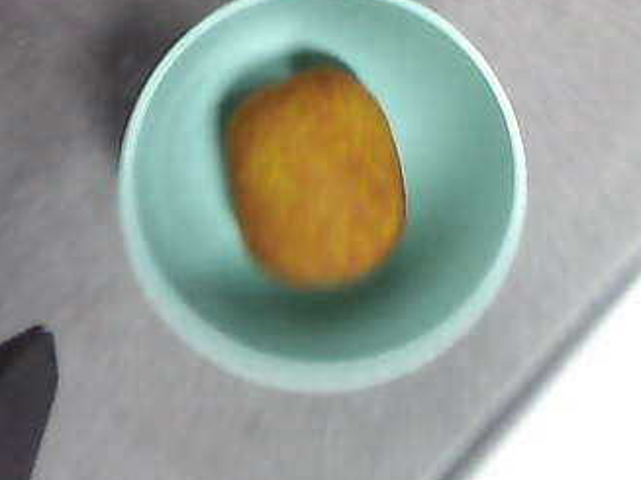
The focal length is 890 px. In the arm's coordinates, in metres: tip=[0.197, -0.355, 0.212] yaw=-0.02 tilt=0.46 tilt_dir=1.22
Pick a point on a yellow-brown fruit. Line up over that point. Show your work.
Yellow-brown fruit: at (314, 175)
Spot straight below the gripper: (315, 265)
Offset right in the picture ≈ -0.001 m
Offset up in the picture ≈ 0.028 m
Picture right, in the arm's axes = (cos(yaw), sin(yaw)) = (cos(-0.02), sin(-0.02)) = (1.000, -0.020)
Picture up, in the arm's axes = (-sin(yaw), cos(yaw)) = (0.020, 1.000)
Move = offset right × picture right + offset up × picture up = -0.001 × (1.000, -0.020) + 0.028 × (0.020, 1.000) = (0.000, 0.028) m
New position = tip + move = (0.197, -0.355) + (0.000, 0.028) = (0.197, -0.327) m
Distance to move = √(0.000² + 0.028²) = 0.028 m
Lined up already (within 0.02 m)? 0.028 ≥ 0.02, so no
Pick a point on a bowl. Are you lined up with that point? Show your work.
Bowl: at (169, 249)
Spot straight below the gripper: (315, 265)
Offset right in the picture ≈ -0.044 m
Offset up in the picture ≈ 0.006 m
Picture right, in the arm's axes = (cos(yaw), sin(yaw)) = (cos(-0.02), sin(-0.02)) = (1.000, -0.020)
Picture up, in the arm's axes = (-sin(yaw), cos(yaw)) = (0.020, 1.000)
Move = offset right × picture right + offset up × picture up = -0.044 × (1.000, -0.020) + 0.006 × (0.020, 1.000) = (-0.044, 0.007) m
New position = tip + move = (0.197, -0.355) + (-0.044, 0.007) = (0.153, -0.348) m
Distance to move = √((-0.044)² + 0.007²) = 0.045 m
Lined up (within 0.02 m)? 0.045 ≥ 0.02, so no
